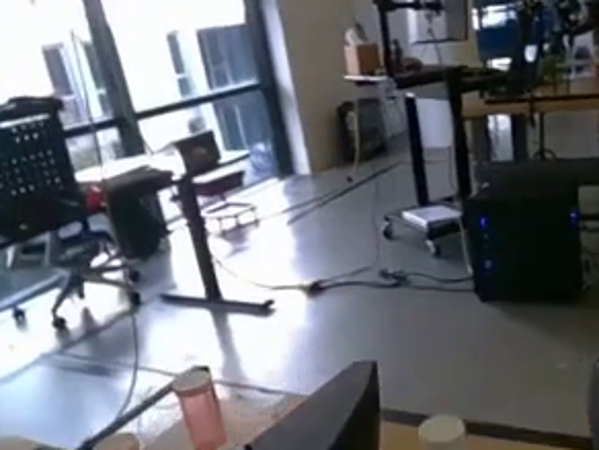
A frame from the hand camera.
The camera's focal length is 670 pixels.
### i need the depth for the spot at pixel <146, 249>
4.05 m

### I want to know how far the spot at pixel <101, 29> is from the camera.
4.64 m

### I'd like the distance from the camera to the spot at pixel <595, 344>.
2.39 m

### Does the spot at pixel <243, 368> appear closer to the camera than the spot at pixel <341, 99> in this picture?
yes

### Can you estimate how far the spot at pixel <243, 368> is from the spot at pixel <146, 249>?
1.41 m

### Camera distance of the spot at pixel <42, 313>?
3.97 m

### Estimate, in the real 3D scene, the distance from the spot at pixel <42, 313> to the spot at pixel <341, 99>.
3.15 m

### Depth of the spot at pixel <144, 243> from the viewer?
4.03 m

